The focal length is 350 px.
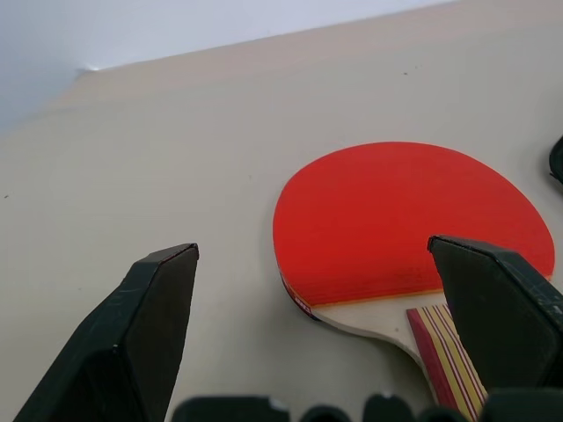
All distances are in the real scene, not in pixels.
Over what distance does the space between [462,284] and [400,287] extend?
7.9cm

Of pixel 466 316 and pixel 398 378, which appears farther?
pixel 398 378

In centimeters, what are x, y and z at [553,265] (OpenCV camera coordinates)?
(12.8, 2.5, 15.9)

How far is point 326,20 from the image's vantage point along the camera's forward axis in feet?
1.93

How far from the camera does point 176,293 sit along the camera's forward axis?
8.3 cm

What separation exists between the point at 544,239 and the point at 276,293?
139 millimetres

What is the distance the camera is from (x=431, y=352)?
0.438 ft

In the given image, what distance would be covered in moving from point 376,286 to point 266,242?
0.08 metres

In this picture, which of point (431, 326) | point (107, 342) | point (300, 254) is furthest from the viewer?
point (300, 254)

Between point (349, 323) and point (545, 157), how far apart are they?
19.7cm

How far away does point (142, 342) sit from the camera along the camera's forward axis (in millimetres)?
64

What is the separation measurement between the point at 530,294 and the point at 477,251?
17 millimetres

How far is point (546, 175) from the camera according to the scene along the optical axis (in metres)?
0.23

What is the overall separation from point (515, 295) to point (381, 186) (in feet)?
0.52

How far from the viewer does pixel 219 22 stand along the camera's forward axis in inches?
23.24

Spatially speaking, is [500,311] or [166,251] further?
[166,251]

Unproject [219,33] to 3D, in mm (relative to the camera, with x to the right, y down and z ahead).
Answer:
(-107, -314, 603)

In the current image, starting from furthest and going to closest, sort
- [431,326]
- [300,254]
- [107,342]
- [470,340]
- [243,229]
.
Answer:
[243,229] → [300,254] → [431,326] → [470,340] → [107,342]

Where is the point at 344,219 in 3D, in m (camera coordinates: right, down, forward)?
(0.037, 0.004, 0.203)

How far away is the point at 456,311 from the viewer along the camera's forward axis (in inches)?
3.49

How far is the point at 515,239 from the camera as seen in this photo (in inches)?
6.84

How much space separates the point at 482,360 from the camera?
77mm

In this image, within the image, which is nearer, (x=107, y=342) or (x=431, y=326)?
(x=107, y=342)
